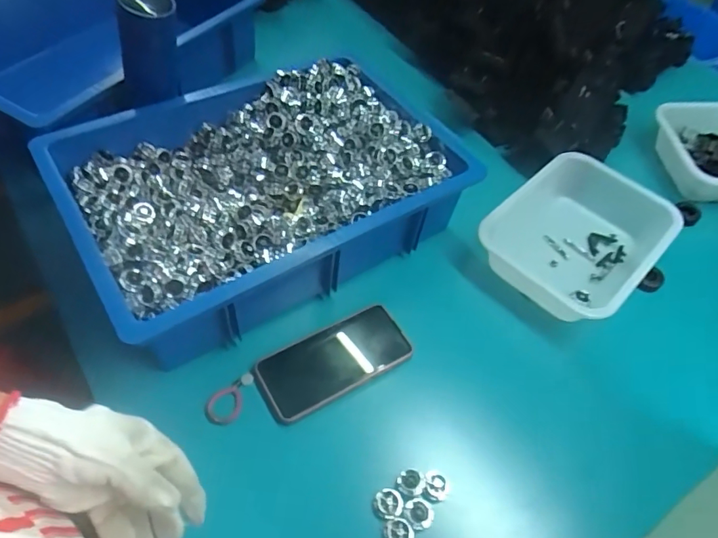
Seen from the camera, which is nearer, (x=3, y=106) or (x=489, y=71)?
(x=3, y=106)

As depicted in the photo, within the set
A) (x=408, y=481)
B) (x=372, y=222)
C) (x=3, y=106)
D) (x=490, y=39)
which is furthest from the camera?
(x=490, y=39)

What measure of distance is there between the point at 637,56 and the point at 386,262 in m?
0.816

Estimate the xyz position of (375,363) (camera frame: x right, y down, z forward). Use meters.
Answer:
(0.018, 0.107, 0.569)

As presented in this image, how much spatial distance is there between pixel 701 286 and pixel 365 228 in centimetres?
52.1

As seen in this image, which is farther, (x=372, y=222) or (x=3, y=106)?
(x=3, y=106)

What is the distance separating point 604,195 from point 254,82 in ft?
1.830

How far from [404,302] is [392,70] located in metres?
0.547

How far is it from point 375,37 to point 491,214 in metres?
0.579

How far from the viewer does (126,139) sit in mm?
653

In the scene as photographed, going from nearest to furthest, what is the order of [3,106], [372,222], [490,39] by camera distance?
[372,222] < [3,106] < [490,39]

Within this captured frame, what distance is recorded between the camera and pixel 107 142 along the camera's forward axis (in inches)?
25.13

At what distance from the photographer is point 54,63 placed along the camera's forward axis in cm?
85.6

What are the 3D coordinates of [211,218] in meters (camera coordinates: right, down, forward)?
(-0.167, -0.058, 0.566)

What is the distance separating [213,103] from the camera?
699mm

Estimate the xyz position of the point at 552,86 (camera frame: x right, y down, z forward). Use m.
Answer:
(0.333, -0.313, 0.858)

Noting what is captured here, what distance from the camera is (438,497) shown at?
0.488 metres

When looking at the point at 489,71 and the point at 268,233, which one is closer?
the point at 268,233

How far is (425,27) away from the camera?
43.41 inches

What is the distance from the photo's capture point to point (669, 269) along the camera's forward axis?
73.3 centimetres

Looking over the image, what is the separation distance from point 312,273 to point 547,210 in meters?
0.398

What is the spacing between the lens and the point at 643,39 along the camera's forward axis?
1.089 metres

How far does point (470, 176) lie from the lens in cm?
64.3
